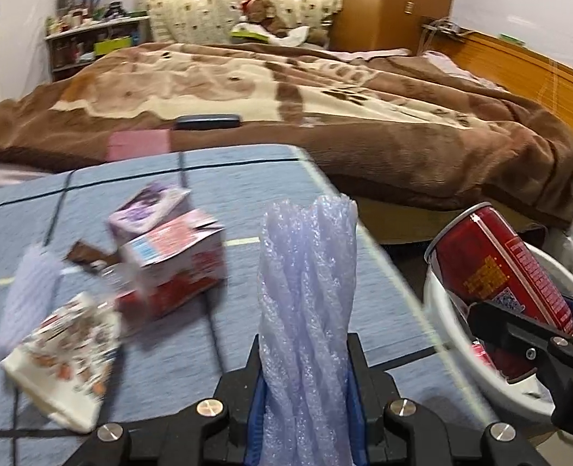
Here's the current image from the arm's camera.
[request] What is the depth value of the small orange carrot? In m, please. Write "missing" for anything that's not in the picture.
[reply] missing
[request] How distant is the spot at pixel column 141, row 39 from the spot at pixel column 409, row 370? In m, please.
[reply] 2.429
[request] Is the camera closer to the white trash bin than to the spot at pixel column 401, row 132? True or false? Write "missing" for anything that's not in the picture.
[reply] True
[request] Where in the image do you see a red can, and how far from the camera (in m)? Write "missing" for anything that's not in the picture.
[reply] column 499, row 275, 0.129 m
